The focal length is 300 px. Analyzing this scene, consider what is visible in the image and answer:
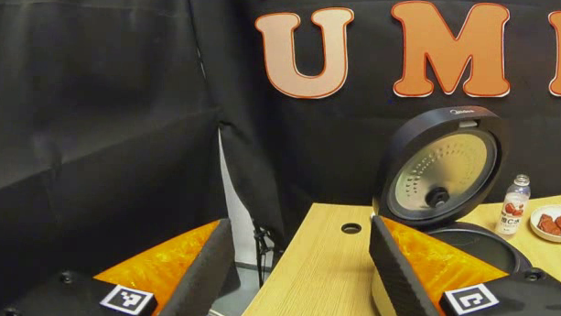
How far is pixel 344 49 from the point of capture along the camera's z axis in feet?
2.618

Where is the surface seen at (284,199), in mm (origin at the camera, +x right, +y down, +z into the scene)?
(14, 200, 1230)

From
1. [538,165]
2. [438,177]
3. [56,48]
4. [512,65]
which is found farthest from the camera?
[538,165]

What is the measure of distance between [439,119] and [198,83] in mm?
850

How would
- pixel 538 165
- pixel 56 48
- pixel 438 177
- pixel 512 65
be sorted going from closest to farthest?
1. pixel 438 177
2. pixel 56 48
3. pixel 512 65
4. pixel 538 165

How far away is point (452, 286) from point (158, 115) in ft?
2.798

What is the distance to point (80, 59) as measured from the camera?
53.9cm

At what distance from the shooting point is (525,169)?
716 millimetres

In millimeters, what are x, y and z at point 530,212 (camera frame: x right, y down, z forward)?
(739, 245, 638)

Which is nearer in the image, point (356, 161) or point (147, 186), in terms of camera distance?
point (147, 186)

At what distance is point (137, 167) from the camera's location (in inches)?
28.57

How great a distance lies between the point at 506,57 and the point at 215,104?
101.0 cm

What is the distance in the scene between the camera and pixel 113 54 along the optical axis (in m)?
0.628

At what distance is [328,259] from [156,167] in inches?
21.27

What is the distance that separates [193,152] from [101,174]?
0.374 meters

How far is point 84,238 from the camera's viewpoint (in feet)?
1.840

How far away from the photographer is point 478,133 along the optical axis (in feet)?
1.155

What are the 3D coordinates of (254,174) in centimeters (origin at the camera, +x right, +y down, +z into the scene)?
(-10.2, 7.7, 116.2)

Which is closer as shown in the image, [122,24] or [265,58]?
[122,24]

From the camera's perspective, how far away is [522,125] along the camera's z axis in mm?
674

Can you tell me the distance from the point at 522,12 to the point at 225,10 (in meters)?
1.000

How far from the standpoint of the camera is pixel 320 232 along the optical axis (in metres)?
0.816

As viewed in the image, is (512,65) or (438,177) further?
(512,65)
